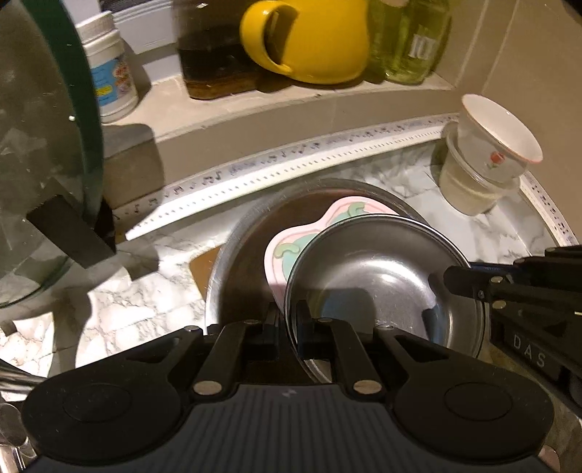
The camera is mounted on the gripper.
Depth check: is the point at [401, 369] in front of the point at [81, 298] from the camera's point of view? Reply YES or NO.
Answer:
YES.
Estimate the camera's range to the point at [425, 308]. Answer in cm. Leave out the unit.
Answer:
16.8
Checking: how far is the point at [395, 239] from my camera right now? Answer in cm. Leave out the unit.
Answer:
17.5
